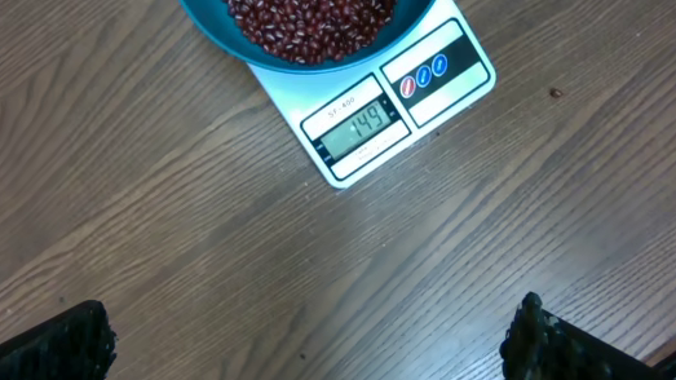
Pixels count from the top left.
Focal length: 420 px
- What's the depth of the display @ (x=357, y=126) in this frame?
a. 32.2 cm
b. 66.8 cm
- a
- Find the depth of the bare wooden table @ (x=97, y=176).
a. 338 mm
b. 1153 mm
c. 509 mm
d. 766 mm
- a
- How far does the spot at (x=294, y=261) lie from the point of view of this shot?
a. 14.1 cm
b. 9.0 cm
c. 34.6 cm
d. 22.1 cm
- c
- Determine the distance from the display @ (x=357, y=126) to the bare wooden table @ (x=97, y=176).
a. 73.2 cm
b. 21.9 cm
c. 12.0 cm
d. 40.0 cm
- b
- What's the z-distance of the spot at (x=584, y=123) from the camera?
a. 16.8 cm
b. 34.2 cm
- b
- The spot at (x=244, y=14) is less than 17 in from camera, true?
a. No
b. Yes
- b
